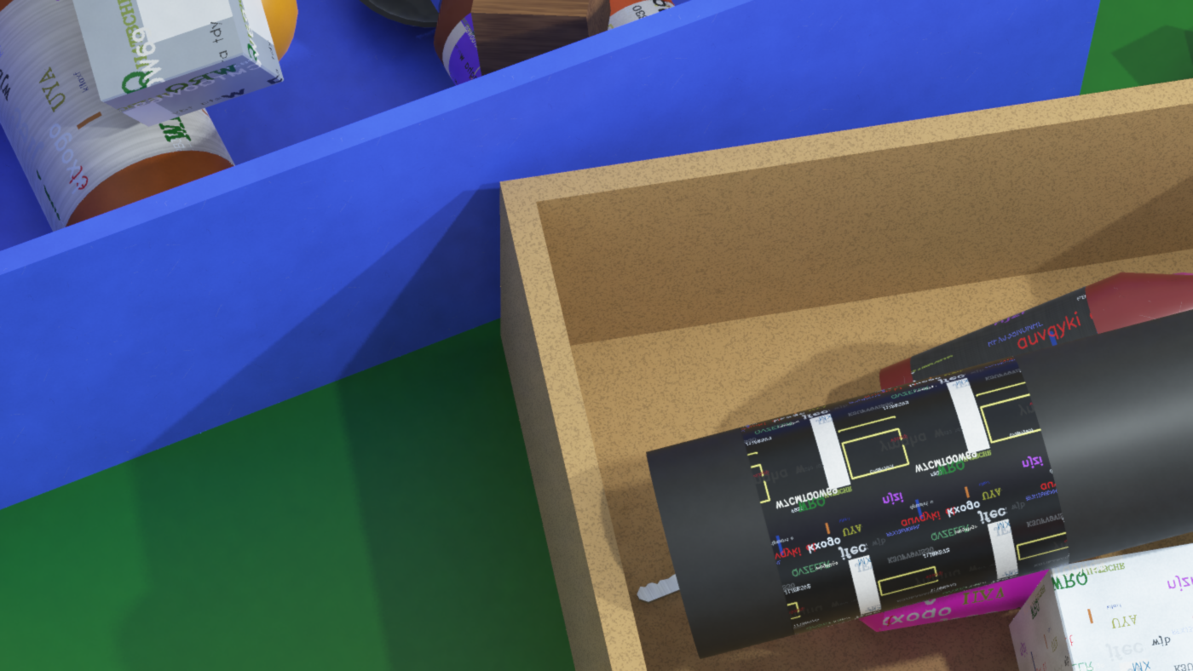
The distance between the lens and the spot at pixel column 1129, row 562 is 142 cm.
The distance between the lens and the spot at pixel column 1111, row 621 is 141 cm.
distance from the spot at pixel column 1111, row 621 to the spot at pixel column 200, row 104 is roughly 46 cm
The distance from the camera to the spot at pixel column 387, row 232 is 151 cm.
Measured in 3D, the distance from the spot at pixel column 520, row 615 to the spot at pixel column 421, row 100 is 23 cm.
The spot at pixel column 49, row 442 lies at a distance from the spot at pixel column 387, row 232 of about 18 cm.
